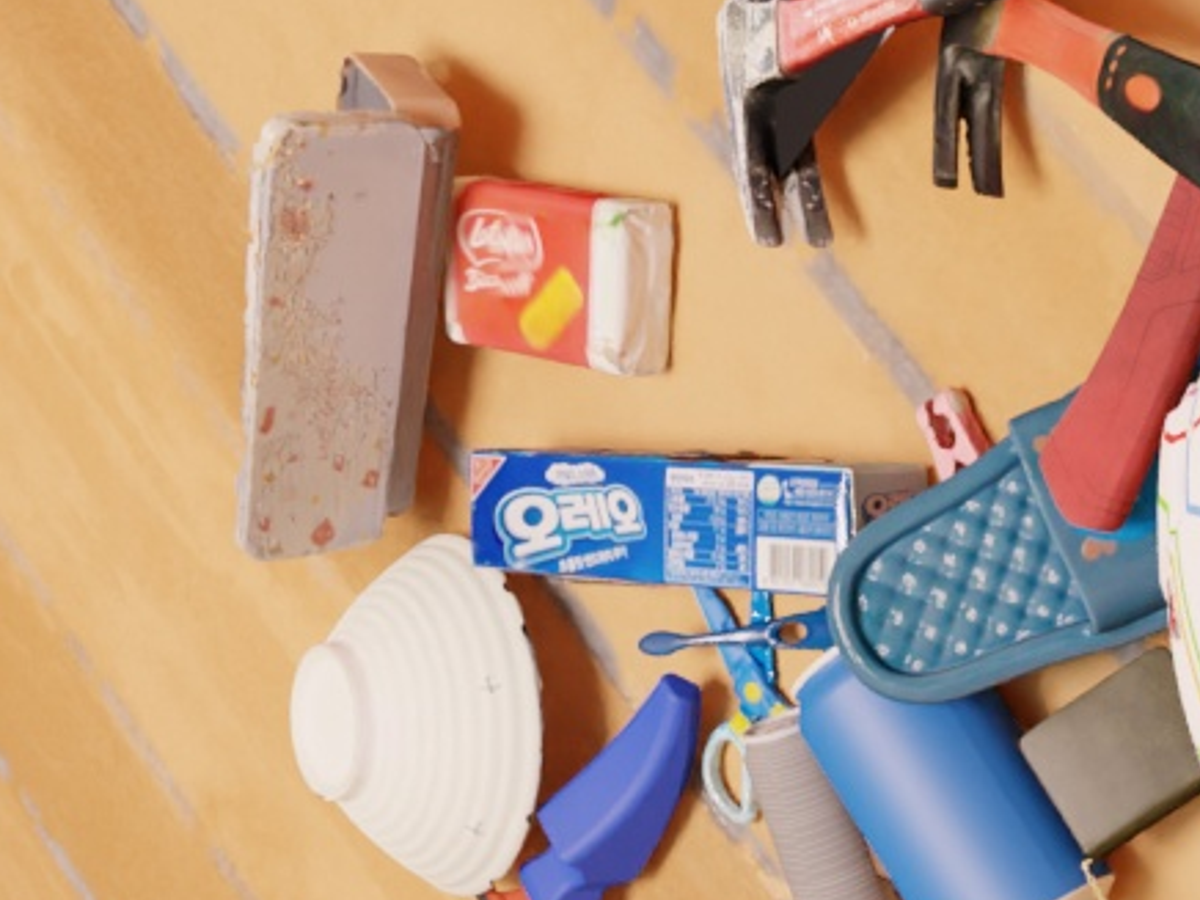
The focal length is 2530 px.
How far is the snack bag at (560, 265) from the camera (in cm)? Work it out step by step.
Edge pixels: (445, 276), (674, 276)
Actual size ≈ 10.3 cm
Apparent size = 674 - 445 = 229 px
Depth = focal length * actual size / apparent size = 2530 * 10.3 / 229 = 113.8 cm
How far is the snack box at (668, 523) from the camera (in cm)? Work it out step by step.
Edge pixels: (467, 472), (918, 492)
Actual size ≈ 19.7 cm
Apparent size = sqrt((918 - 467)^2 + (492 - 472)^2) = 451 px
Depth = focal length * actual size / apparent size = 2530 * 19.7 / 451 = 110.5 cm
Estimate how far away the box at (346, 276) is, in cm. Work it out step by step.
Edge pixels: (359, 54), (336, 551)
Actual size ≈ 22.8 cm
Apparent size = sqrt((359 - 336)^2 + (551 - 54)^2) = 498 px
Depth = focal length * actual size / apparent size = 2530 * 22.8 / 498 = 115.8 cm
